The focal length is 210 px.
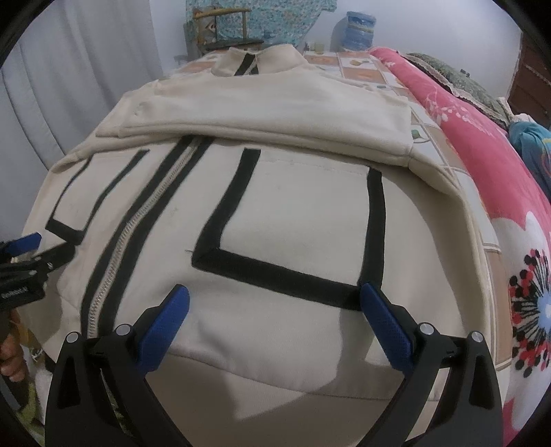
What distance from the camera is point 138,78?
1117 mm

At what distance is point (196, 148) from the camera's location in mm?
193

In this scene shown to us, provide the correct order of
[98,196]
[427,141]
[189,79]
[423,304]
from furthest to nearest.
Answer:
[189,79], [427,141], [98,196], [423,304]

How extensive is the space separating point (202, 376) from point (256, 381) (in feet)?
0.101

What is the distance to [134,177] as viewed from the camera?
173mm

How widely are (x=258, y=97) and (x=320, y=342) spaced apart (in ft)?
0.861

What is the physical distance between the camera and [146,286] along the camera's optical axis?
11.3cm

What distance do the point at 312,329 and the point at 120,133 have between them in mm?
309

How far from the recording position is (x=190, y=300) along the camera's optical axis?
11.7 centimetres

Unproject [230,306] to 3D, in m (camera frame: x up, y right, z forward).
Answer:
(-0.046, -0.025, 0.115)

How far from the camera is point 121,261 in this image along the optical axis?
121 mm

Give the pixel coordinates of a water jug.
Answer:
(358, 31)

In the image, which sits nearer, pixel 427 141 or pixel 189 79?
pixel 427 141

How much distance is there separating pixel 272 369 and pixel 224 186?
0.132 m

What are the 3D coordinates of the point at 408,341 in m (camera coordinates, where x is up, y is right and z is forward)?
(-0.044, 0.052, 0.060)

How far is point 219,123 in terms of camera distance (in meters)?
0.190

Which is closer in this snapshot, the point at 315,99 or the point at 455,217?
the point at 455,217

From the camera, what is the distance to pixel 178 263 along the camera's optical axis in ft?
0.402
